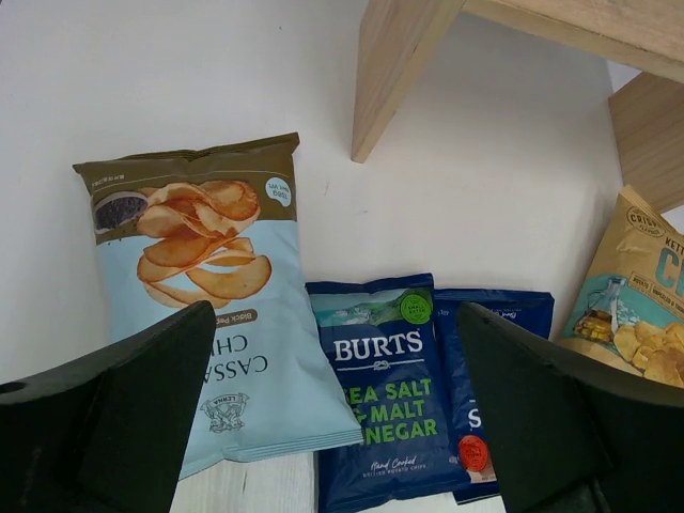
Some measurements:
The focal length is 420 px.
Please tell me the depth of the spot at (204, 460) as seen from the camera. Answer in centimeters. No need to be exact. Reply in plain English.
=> The estimated depth of the spot at (204, 460) from the camera is 29cm.
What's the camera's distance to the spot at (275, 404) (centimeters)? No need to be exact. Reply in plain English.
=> The camera is separated from the spot at (275, 404) by 29cm.
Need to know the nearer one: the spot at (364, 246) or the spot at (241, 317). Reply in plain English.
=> In the depth comparison of the spot at (364, 246) and the spot at (241, 317), the closer one is the spot at (241, 317).
